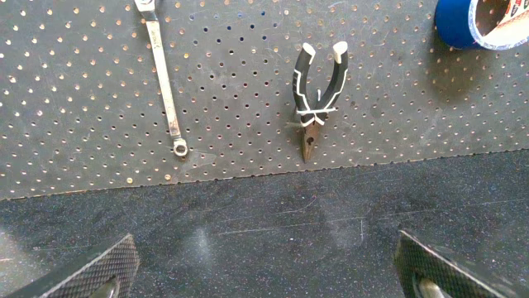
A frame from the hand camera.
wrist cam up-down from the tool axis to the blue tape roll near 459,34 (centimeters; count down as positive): -5.7
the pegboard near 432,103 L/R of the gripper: right
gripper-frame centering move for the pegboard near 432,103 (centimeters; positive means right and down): (21.6, 3.1)
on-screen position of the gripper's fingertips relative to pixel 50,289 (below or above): above
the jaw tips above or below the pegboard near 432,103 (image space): below
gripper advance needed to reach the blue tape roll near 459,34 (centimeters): 25.9
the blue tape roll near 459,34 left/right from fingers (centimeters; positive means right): 20.3
